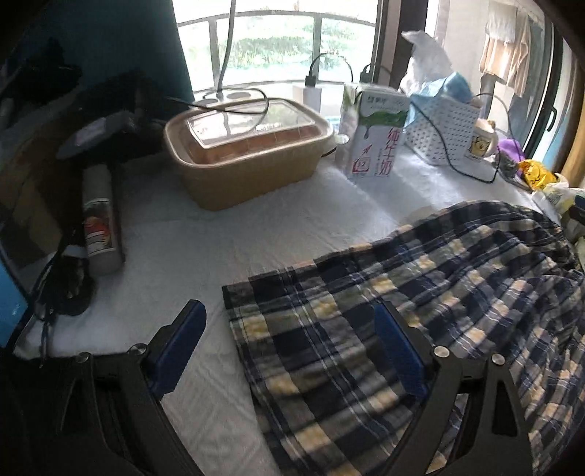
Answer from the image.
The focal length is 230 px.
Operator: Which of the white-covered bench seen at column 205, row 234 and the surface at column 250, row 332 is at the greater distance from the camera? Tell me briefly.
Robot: The white-covered bench seen at column 205, row 234, I'd say.
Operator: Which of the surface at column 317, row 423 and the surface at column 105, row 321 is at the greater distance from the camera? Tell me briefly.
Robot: The surface at column 105, row 321, I'd say.
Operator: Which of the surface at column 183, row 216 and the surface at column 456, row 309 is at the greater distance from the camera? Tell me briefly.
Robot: The surface at column 183, row 216, I'd say.
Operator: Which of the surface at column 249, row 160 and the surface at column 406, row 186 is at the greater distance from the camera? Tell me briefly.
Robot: The surface at column 406, row 186, I'd say.
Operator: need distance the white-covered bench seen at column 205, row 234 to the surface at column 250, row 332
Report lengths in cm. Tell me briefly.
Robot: Looks like 9.6 centimeters.
